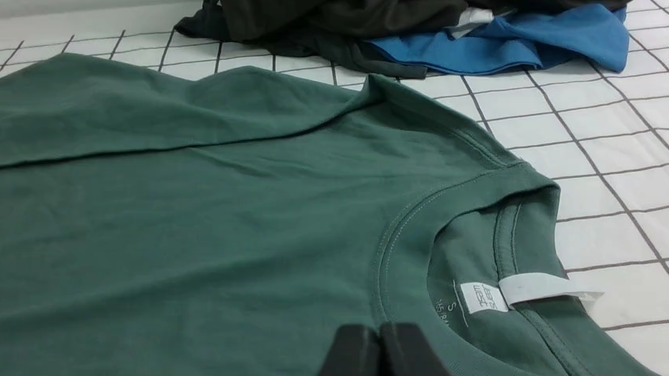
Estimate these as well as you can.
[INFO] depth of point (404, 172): 43.5 cm.
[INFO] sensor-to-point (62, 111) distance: 51.2 cm.
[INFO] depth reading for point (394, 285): 35.0 cm.
